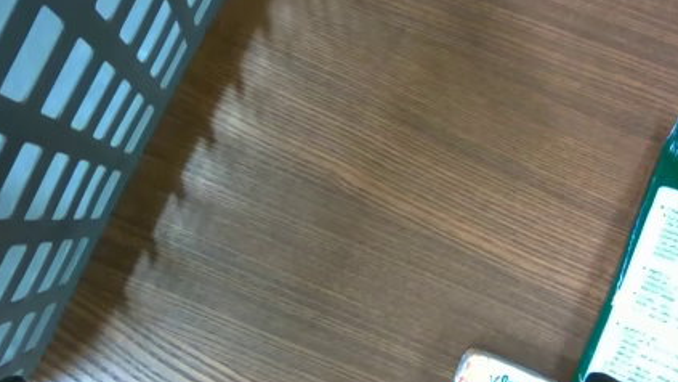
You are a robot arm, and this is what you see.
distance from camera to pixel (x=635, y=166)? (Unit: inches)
around 12.1 in
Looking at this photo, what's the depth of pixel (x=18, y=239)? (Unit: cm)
around 20.1 cm
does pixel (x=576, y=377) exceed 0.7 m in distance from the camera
no
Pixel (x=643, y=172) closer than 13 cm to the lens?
no
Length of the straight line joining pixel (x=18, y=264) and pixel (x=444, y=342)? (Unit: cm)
around 22.0 cm
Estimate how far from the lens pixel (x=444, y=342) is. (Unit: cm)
around 29.5 cm
